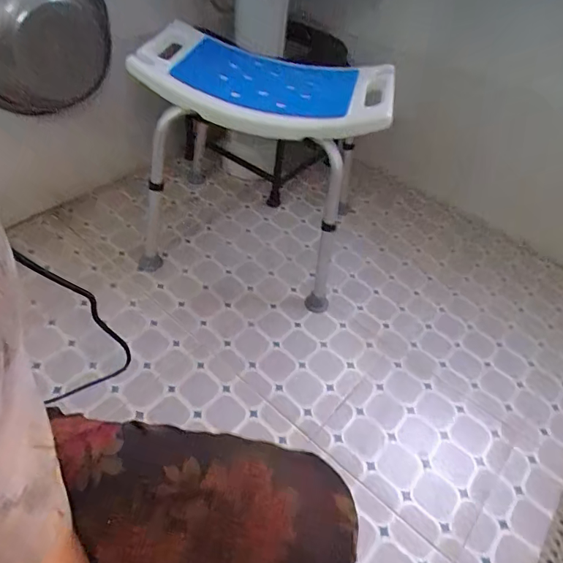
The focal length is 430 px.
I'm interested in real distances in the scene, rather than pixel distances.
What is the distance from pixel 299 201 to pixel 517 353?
0.765 metres

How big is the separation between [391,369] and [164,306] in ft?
1.780

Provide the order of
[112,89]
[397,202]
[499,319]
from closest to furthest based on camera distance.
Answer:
[499,319]
[112,89]
[397,202]

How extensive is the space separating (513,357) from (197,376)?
726 millimetres

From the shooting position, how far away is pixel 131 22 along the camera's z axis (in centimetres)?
112.3

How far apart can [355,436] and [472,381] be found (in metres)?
0.310

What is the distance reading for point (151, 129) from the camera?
3.854ft

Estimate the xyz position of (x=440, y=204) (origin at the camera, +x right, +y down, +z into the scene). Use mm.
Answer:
(471, -229, 1280)

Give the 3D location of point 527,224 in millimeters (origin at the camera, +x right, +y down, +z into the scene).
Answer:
(661, -152, 1161)

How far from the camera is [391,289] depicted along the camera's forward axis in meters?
1.117

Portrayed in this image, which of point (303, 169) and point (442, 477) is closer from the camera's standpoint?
point (442, 477)

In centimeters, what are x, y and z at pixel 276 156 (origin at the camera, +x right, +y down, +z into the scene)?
(-1.7, -39.1, 134.6)

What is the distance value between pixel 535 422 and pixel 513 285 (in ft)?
1.524

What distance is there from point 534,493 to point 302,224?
86.5cm

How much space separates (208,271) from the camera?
1.129 meters

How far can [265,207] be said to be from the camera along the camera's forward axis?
4.317 feet

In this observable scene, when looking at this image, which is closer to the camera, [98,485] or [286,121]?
[98,485]

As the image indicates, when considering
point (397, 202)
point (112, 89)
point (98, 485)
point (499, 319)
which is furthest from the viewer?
point (397, 202)

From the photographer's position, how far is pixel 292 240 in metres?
1.261

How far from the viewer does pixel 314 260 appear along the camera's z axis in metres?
1.189

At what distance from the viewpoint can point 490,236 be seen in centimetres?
123.8

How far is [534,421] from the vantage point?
904 millimetres
